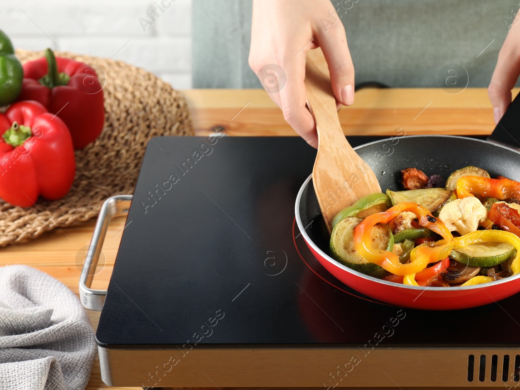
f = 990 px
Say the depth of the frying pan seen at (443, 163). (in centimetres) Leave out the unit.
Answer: 80.5
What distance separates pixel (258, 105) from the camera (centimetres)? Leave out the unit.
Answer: 103.2
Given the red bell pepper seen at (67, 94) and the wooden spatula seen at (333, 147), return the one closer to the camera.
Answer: wooden spatula
